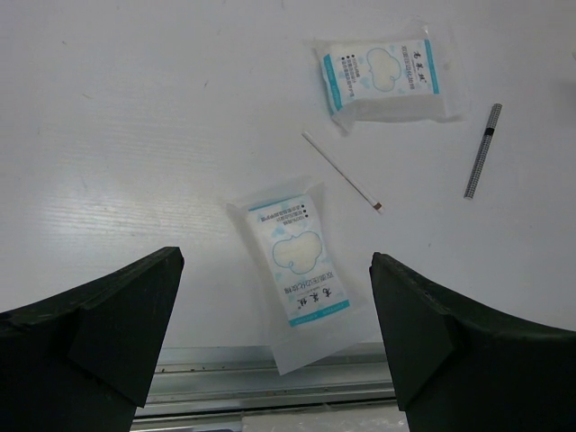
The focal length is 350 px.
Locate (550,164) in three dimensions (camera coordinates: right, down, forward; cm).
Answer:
(34.0, -7.1, 45.3)

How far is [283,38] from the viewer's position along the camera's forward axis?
39.0cm

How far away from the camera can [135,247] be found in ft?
1.120

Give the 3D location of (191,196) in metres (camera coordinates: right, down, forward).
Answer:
(-0.097, -0.023, 0.356)

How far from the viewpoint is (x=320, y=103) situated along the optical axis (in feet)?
1.289

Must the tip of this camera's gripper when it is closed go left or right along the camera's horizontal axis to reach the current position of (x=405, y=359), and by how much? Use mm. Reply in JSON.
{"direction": "right", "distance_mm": 42}

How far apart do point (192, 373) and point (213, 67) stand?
0.317 meters

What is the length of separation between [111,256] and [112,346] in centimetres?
27.4

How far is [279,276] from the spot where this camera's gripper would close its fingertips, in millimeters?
181

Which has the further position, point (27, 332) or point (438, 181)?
point (438, 181)

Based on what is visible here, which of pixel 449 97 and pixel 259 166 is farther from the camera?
pixel 449 97

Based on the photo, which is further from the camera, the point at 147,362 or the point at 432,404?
the point at 147,362

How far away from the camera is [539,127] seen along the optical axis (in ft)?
1.488

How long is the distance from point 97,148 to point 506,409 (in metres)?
0.372

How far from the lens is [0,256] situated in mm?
316

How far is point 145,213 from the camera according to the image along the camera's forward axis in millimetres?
346

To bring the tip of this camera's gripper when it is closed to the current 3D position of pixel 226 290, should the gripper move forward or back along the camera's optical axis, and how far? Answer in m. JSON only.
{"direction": "forward", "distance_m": 0.207}

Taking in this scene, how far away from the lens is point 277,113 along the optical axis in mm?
382

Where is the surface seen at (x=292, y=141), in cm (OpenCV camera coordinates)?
(0.4, -8.4, 38.2)

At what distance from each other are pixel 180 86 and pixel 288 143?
0.125 meters

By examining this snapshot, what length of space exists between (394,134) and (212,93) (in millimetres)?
209

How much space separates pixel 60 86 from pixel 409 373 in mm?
388

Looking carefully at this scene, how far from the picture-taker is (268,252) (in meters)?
0.328

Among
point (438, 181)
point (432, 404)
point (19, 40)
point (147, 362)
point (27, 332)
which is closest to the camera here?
point (27, 332)

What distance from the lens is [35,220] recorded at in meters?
0.325

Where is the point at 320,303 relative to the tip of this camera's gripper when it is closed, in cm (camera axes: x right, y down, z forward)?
(3.7, 6.3, 18.5)

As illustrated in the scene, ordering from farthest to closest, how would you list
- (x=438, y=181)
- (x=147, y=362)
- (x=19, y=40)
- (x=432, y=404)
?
1. (x=438, y=181)
2. (x=19, y=40)
3. (x=147, y=362)
4. (x=432, y=404)
